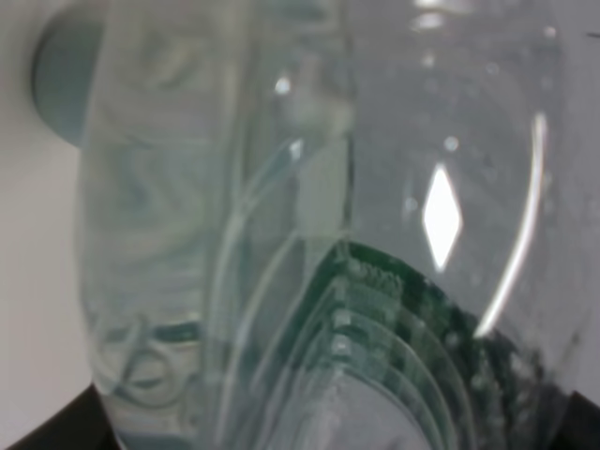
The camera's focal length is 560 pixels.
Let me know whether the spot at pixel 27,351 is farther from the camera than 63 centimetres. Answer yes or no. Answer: no
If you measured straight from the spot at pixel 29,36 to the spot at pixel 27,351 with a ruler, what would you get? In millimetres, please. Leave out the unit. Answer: 153
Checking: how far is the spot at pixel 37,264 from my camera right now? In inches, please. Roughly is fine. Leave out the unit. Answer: 11
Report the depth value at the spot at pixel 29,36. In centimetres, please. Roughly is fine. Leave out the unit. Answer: 25
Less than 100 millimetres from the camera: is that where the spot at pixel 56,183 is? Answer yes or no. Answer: no
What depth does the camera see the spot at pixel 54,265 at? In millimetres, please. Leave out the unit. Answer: 296
